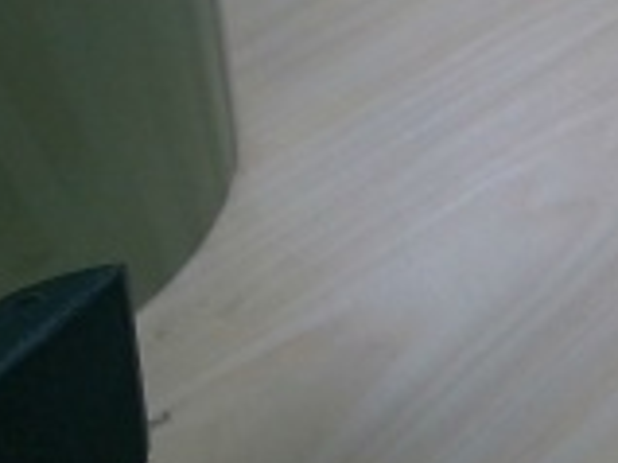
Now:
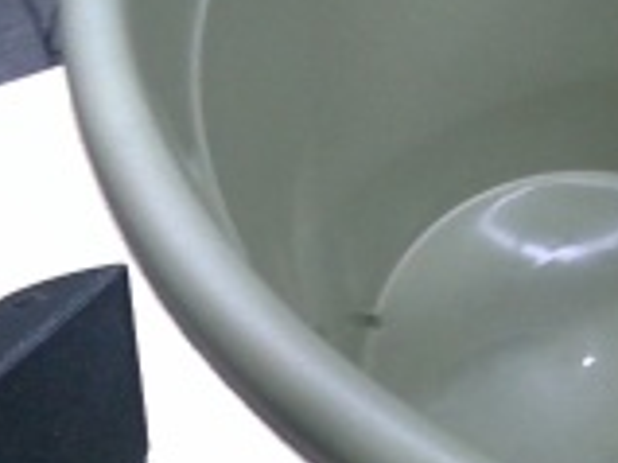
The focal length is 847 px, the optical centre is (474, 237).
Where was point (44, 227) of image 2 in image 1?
out of view
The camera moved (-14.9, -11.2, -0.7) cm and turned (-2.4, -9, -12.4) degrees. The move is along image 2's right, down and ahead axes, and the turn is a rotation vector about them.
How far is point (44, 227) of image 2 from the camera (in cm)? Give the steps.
Match in image 1: out of view, so can't triangulate
Depth ≈ 32.6 cm
